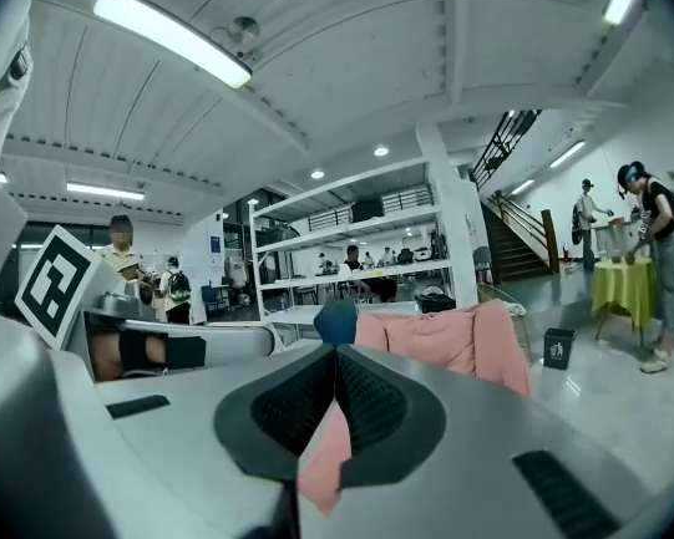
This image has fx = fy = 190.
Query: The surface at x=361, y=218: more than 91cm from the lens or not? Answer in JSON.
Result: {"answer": true}
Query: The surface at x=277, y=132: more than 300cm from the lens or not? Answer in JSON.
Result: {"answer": false}
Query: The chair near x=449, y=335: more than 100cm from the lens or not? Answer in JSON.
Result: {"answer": false}
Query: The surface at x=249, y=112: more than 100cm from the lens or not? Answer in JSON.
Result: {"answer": true}
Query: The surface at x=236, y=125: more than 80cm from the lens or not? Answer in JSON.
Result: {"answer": true}
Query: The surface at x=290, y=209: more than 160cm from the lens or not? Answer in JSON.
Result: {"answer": true}
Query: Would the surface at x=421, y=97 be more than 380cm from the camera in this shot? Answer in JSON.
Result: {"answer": false}
